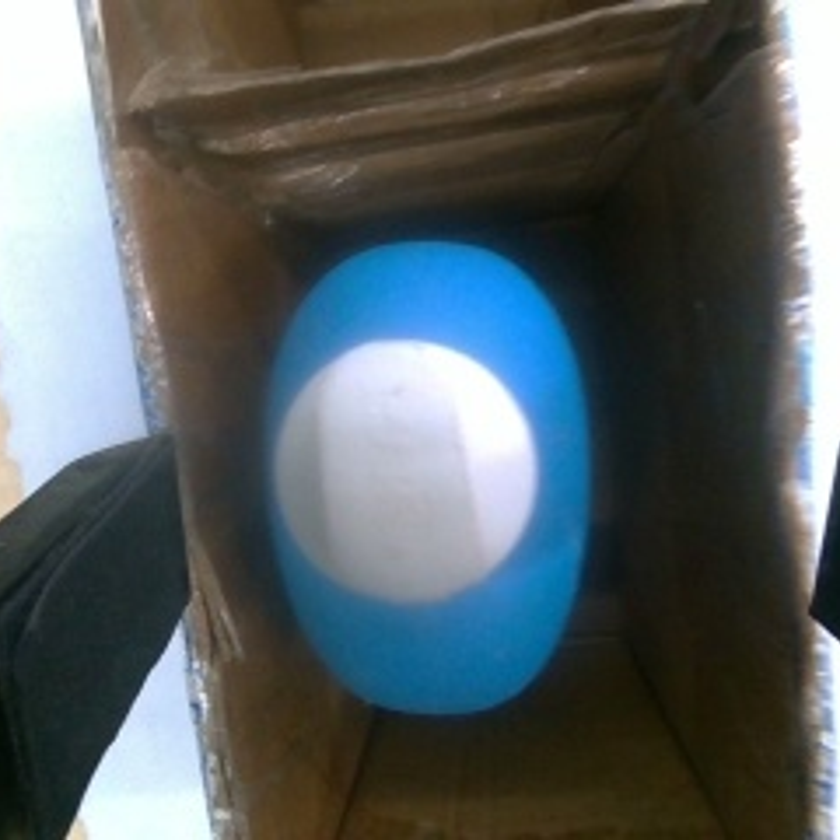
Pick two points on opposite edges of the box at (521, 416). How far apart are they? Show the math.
Physical size ~ 10.0 cm
Edge pixels: (176, 428), (802, 407)
Apparent size = sqrt((802 - 176)**2 + (428 - 407)**2) = 626 px
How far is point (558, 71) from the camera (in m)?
0.137
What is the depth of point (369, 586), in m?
0.095
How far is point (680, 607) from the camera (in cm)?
18.0
